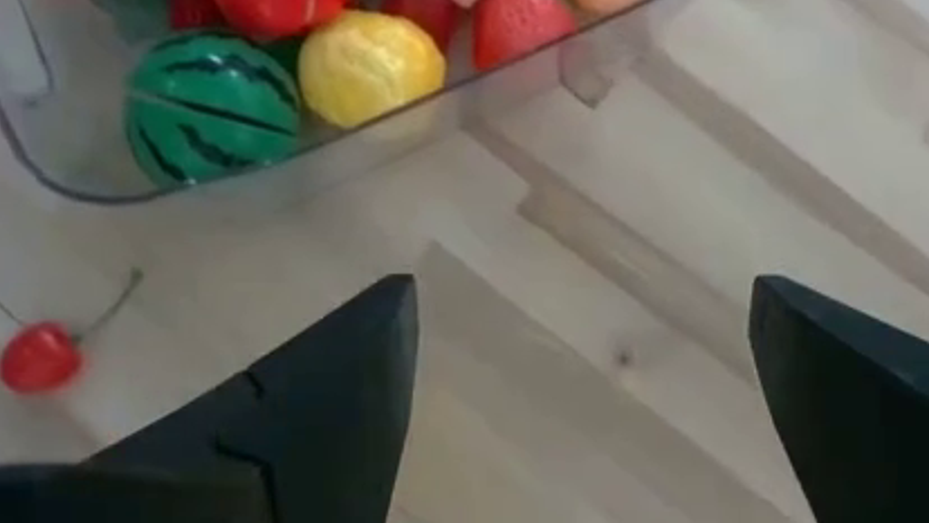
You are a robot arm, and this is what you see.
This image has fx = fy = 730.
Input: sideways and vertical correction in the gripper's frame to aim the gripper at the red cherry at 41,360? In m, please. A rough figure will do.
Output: 0.19 metres to the left, 0.09 metres down
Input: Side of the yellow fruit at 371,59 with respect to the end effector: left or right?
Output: left
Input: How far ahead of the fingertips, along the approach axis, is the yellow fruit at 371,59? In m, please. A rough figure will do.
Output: 0.17 metres
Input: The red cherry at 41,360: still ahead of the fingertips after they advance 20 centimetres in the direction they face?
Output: no
